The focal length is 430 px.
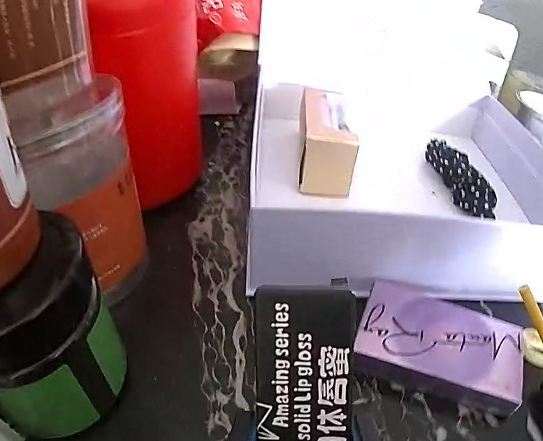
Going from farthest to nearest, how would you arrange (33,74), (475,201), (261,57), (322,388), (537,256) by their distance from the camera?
(261,57) > (475,201) > (537,256) > (33,74) > (322,388)

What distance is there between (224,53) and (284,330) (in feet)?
1.121

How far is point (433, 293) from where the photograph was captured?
235mm

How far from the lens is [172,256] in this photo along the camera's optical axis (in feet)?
0.847

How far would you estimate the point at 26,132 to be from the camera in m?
0.158

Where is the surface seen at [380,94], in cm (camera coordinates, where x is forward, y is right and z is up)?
(38.6, 9.9, 12.2)

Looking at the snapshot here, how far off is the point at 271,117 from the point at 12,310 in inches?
12.38

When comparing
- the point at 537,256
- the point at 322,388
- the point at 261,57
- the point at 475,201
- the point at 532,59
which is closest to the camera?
the point at 322,388

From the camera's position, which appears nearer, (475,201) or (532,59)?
(475,201)

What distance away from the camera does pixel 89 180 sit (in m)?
0.183

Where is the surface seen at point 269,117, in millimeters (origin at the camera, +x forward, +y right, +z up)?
(400, -3, 99)

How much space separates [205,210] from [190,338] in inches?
4.28

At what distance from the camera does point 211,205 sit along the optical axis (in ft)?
0.984

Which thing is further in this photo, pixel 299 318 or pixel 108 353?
pixel 108 353

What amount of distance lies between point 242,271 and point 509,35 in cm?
48.4

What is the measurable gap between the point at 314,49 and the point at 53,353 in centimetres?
33.6

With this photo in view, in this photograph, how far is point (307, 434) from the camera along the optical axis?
0.330ft

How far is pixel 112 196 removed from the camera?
198mm

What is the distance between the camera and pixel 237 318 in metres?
0.222

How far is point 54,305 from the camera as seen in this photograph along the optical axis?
0.131 m

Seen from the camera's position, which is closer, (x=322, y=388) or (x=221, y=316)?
(x=322, y=388)

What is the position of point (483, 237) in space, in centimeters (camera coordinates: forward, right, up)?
(20.8, 11.2, -0.5)

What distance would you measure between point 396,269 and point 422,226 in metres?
0.031
